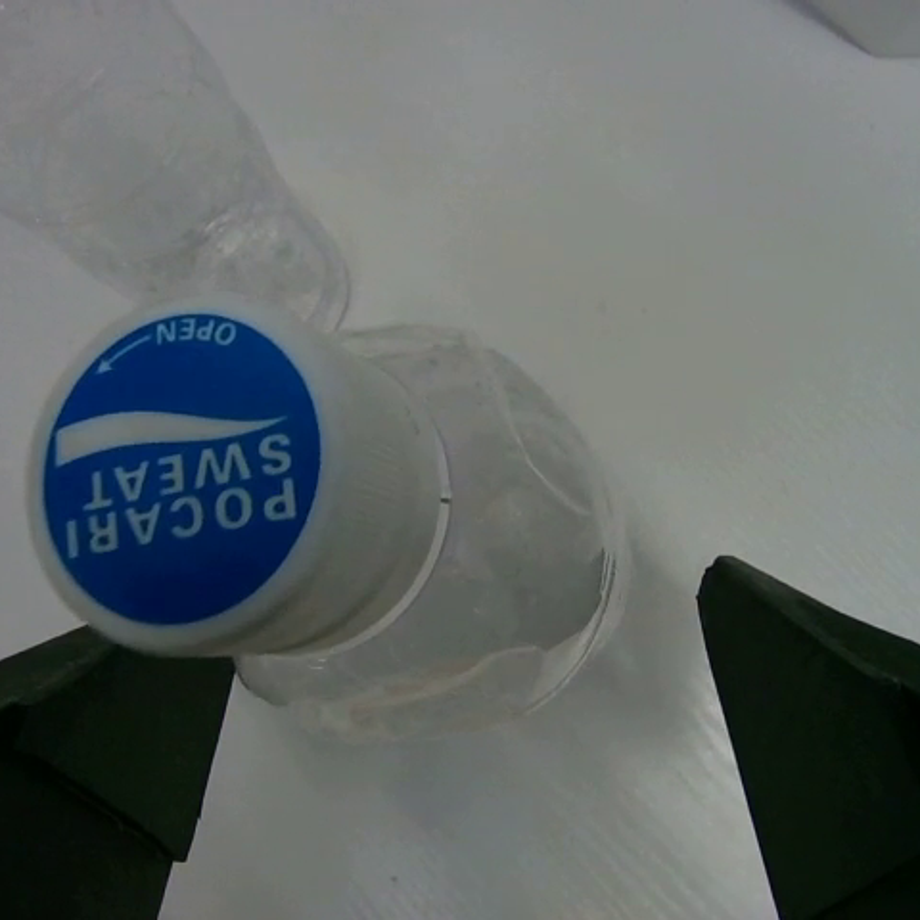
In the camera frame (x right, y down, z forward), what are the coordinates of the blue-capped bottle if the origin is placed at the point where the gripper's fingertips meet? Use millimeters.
(-7, -18, -89)
